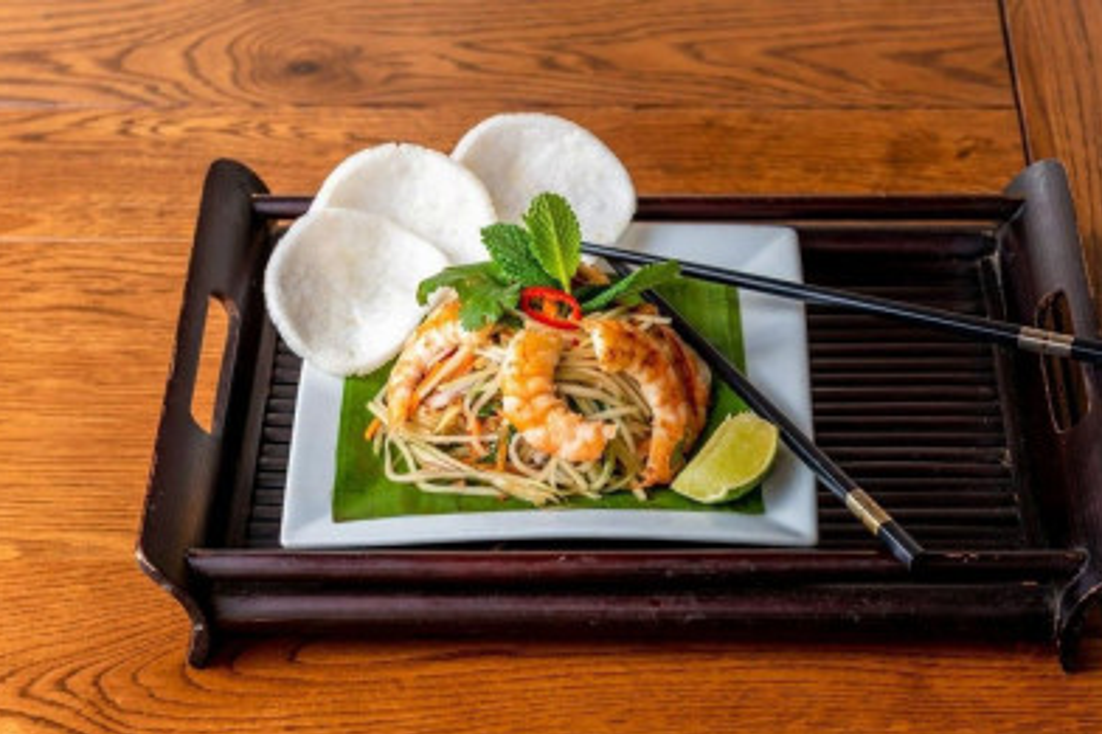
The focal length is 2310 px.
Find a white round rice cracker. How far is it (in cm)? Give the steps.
Location: (347, 288)
Edges: (285, 341), (414, 234)
Size in the image = √((414 − 285)² + (341 − 234)²) = 168 px
True size ≈ 7.4 cm
Distance = focal length × true size / size in the image = 2310 × 7.4 / 168 = 101.8 cm
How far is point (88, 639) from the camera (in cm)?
99.4
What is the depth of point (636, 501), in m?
0.968
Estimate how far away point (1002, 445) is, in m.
1.019
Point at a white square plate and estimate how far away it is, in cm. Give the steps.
Location: (591, 524)
Edges: (282, 530), (805, 361)
Size in the image = √((805 − 282)² + (530 − 361)²) = 550 px
True size ≈ 23.6 cm
Distance = focal length × true size / size in the image = 2310 × 23.6 / 550 = 99.1 cm
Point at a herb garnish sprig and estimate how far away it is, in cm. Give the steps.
Location: (535, 268)
Edges: (417, 288), (676, 262)
Size in the image = √((676 − 417)² + (288 − 262)²) = 260 px
True size ≈ 11.2 cm
Distance = focal length × true size / size in the image = 2310 × 11.2 / 260 = 99.5 cm
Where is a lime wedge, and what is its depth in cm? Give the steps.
Location: (729, 459)
Edges: (684, 496), (774, 426)
Size in the image = √((774 − 684)² + (496 − 426)²) = 114 px
True size ≈ 4.8 cm
Distance = focal length × true size / size in the image = 2310 × 4.8 / 114 = 97.3 cm
